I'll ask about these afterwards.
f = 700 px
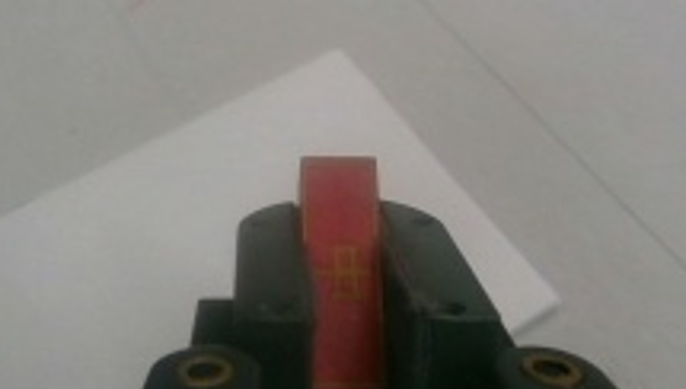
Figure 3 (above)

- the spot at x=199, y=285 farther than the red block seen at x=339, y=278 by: 9.2 cm
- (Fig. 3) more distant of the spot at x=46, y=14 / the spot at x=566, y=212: the spot at x=46, y=14
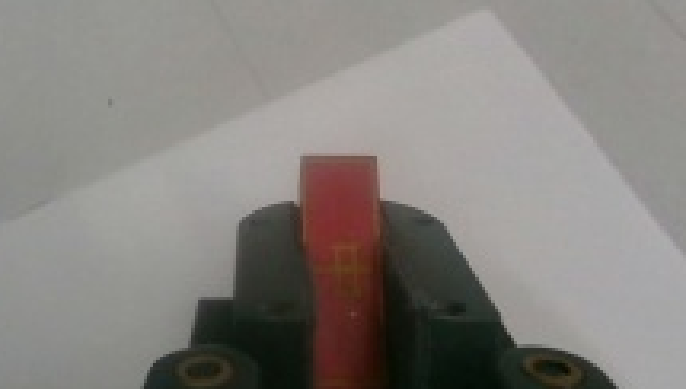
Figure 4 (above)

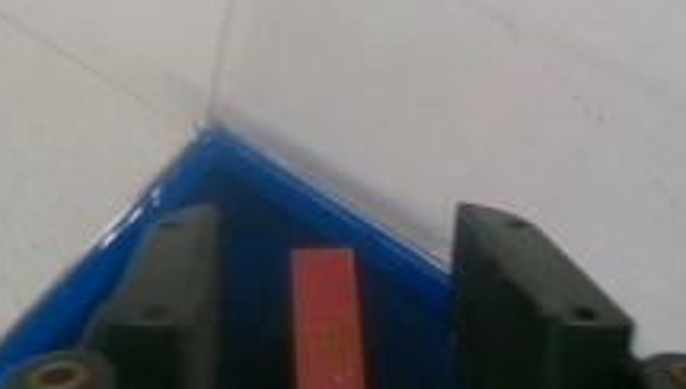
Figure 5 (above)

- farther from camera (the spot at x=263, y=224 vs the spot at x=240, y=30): the spot at x=240, y=30
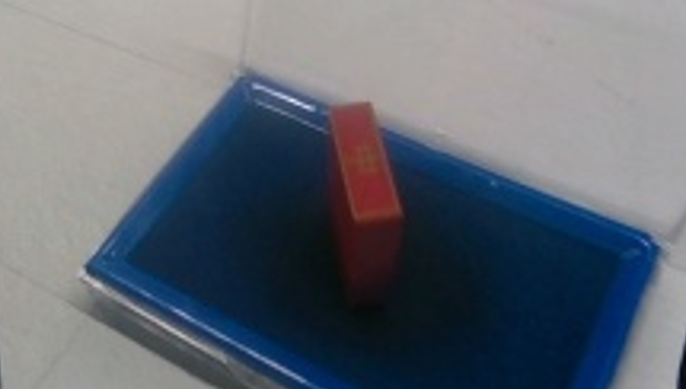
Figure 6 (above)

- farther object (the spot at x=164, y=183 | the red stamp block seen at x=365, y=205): the spot at x=164, y=183
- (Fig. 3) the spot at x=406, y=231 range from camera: 9.7 cm
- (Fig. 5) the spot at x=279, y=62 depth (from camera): 20.7 cm
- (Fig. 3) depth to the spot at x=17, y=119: 21.5 cm
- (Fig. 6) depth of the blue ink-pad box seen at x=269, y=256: 18.7 cm
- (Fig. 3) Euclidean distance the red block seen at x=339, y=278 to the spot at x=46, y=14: 19.5 cm
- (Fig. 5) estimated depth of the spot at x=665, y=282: 18.1 cm
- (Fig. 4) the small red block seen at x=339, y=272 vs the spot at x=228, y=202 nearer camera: the small red block seen at x=339, y=272
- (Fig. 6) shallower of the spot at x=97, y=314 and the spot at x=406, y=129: the spot at x=97, y=314
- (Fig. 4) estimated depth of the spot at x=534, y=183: 14.8 cm
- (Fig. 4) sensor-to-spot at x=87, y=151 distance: 15.0 cm
